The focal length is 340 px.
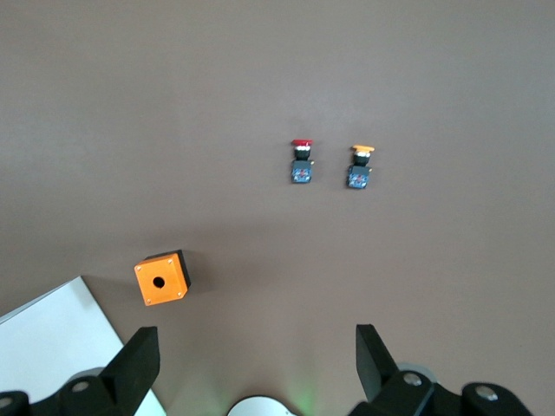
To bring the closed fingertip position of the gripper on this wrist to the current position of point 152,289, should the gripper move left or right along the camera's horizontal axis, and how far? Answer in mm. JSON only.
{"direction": "left", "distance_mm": 219}

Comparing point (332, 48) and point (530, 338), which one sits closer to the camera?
point (332, 48)

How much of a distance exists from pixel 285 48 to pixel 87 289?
601 millimetres

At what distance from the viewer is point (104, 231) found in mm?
652

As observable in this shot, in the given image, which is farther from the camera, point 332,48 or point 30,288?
point 30,288

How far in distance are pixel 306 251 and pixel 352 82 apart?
330 millimetres

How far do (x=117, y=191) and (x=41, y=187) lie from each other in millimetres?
146

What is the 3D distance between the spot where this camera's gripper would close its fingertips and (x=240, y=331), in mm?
561

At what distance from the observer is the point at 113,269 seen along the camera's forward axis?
2.174 ft

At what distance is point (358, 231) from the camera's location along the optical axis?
25.92 inches

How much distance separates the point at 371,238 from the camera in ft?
2.168

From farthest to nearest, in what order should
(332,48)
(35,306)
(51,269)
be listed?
1. (51,269)
2. (332,48)
3. (35,306)

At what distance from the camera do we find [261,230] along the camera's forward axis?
2.152ft

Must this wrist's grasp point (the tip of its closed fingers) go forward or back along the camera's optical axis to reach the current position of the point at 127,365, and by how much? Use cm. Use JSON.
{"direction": "back", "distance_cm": 4.4}

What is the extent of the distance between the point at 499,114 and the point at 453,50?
0.149 m

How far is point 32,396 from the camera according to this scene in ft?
1.482

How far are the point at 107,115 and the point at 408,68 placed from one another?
56.3 cm

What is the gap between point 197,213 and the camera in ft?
2.130

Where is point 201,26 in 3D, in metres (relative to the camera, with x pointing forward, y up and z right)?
(0.597, 0.328, -0.139)

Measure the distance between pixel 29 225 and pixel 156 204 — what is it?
0.253 meters

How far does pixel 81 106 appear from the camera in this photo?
61.6 centimetres

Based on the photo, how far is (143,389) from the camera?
0.427 ft

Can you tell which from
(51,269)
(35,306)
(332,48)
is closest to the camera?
(35,306)

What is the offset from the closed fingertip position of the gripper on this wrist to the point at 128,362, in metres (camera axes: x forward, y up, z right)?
(-0.043, 0.004, -0.044)

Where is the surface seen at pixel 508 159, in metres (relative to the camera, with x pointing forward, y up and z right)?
(0.640, 0.095, 0.441)

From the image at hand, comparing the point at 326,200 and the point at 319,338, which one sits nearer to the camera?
the point at 326,200

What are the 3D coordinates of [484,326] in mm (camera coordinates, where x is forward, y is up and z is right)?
(692, -244, 427)
